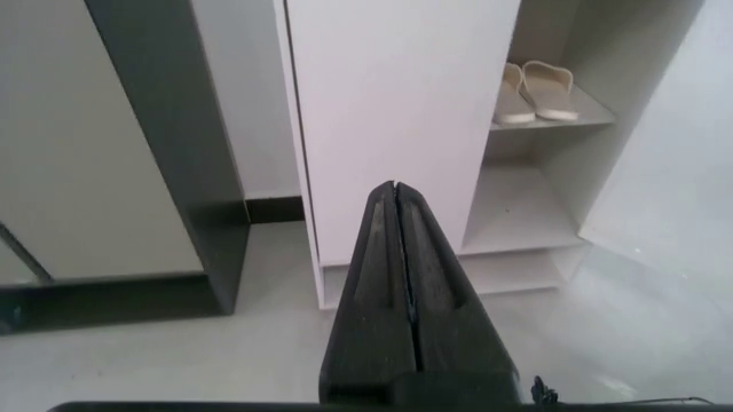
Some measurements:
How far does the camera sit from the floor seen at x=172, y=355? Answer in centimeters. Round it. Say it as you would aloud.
seventy-one centimetres
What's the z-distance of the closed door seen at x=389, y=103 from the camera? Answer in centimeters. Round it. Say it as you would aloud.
forty-eight centimetres
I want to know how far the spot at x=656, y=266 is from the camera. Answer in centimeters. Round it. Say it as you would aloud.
sixty-seven centimetres
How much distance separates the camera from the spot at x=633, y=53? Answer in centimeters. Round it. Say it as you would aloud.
fifty-seven centimetres
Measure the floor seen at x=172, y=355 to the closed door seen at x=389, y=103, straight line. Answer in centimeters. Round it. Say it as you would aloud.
sixty-two centimetres
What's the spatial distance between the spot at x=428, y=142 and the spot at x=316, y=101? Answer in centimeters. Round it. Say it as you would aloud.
seventeen centimetres
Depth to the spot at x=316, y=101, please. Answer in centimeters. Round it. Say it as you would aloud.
forty-six centimetres
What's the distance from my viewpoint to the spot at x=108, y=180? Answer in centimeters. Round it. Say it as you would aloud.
fifty-one centimetres
